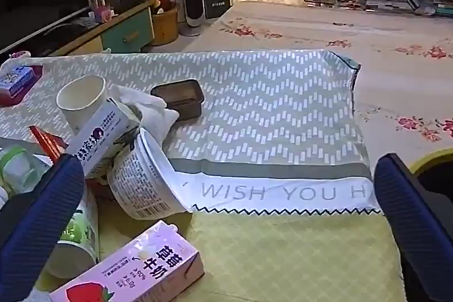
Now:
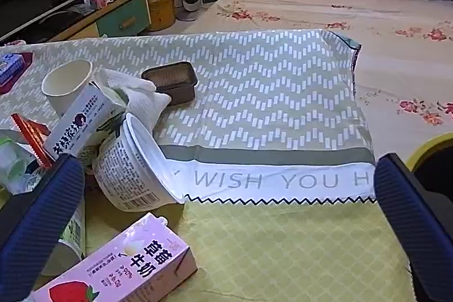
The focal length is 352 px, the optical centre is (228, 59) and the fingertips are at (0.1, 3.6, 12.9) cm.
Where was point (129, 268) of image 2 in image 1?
[142, 271]
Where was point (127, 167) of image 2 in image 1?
[141, 178]
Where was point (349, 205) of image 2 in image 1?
[346, 216]
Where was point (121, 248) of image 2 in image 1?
[135, 252]
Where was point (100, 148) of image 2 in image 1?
[114, 160]
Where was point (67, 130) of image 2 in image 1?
[85, 142]
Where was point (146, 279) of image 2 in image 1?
[158, 281]
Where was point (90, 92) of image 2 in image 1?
[108, 108]
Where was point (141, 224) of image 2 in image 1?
[154, 230]
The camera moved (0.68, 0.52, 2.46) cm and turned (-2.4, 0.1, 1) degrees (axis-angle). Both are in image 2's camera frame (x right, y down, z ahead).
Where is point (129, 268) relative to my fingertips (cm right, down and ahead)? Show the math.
Match in image 1: (142, 271)
Lens distortion: too large to triangulate
Depth ~ 21.2 cm
Right of the camera ~ -7.0 cm
Down from the camera ~ 14.9 cm
From the fingertips = (right, down, depth) - fingertips = (-7.0, 14.9, 21.2) - (0.1, 3.6, 12.9) = (-7.1, 11.3, 8.3) cm
Between the fingers? no
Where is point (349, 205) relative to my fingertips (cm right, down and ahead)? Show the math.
Match in image 1: (346, 216)
Lens distortion: too large to triangulate
Depth ~ 28.6 cm
Right of the camera ~ 11.0 cm
Down from the camera ~ 13.2 cm
From the fingertips = (right, down, depth) - fingertips = (11.0, 13.2, 28.6) - (0.1, 3.6, 12.9) = (10.9, 9.6, 15.7) cm
Between the fingers? no
